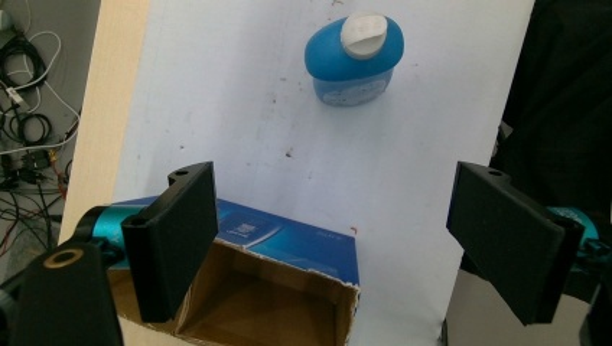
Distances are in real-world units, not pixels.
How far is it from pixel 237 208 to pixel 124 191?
0.608ft

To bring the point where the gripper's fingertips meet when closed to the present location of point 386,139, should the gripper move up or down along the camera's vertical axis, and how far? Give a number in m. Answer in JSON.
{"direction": "up", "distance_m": 0.053}

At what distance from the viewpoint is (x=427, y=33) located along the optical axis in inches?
15.92

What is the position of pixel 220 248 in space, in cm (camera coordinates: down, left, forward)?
(9.0, 10.2, 37.2)

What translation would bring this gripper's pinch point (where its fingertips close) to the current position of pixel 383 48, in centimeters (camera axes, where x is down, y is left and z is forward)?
(-10.3, -5.0, 12.7)

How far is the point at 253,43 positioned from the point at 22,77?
1280 millimetres

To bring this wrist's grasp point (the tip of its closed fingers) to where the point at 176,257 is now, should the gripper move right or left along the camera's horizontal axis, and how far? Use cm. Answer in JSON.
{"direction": "left", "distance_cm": 4.2}

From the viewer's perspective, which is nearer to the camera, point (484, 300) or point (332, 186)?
point (332, 186)

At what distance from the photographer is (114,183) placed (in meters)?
0.46

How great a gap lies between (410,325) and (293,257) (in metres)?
0.25

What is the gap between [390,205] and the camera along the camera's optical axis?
0.42 m

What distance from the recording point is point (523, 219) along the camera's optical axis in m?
0.07

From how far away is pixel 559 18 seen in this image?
1.331 feet

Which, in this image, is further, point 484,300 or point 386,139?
point 484,300

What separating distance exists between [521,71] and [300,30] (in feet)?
1.04

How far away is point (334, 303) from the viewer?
42.3 cm

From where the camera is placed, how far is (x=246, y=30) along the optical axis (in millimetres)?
430

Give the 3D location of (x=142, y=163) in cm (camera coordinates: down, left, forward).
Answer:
(-1.4, 24.1, 45.8)

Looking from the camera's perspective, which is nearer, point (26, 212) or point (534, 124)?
point (534, 124)

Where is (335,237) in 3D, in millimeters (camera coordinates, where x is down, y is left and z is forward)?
(83, -38, 403)

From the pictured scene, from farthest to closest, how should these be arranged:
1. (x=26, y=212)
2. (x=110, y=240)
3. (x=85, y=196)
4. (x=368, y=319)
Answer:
(x=26, y=212) → (x=85, y=196) → (x=368, y=319) → (x=110, y=240)

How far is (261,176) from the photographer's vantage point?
1.439 ft

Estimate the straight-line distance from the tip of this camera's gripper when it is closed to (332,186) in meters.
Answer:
0.32

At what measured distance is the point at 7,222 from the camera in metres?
1.25

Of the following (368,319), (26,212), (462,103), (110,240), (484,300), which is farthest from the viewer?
(26,212)

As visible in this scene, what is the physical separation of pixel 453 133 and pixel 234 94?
300 millimetres

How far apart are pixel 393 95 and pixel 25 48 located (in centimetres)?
145.4
